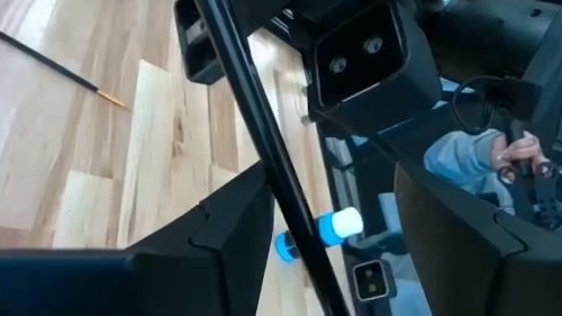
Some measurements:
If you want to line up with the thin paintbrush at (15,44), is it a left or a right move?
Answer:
left
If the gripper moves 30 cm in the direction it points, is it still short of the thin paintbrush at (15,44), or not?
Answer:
No
